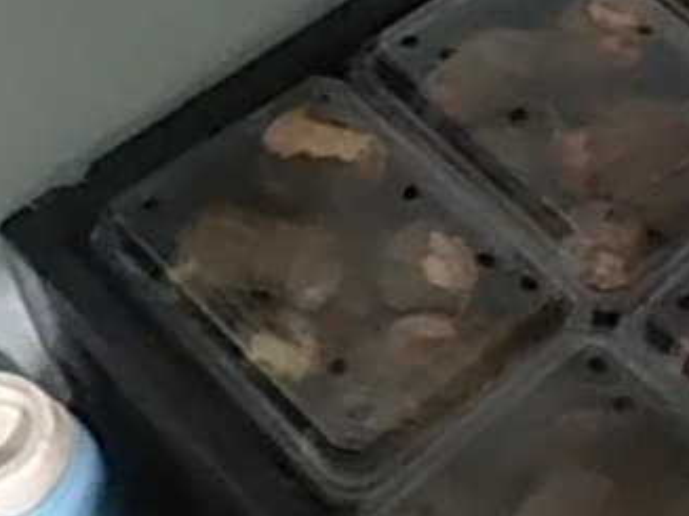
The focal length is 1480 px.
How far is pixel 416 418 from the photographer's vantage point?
1.805 feet

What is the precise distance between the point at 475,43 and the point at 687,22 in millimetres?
94

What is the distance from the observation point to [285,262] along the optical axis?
599 mm

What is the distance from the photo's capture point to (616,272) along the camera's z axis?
592mm

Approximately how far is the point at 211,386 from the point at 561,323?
0.442 feet

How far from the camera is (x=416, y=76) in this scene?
0.635 m

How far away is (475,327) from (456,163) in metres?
0.080

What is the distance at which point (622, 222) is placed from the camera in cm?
58.5

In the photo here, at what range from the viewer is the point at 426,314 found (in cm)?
59.4

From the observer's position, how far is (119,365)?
1.881 ft

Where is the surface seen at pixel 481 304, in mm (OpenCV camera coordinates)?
(54, 18, 577)

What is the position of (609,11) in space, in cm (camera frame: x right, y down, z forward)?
(11.7, -10.8, 64.2)

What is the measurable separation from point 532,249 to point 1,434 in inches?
8.58

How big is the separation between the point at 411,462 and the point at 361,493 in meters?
0.021

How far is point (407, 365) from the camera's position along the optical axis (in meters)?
0.575

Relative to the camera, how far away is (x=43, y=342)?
0.672 metres

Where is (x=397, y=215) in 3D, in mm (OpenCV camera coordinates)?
(22, -17, 610)

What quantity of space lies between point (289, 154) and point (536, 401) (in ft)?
0.499
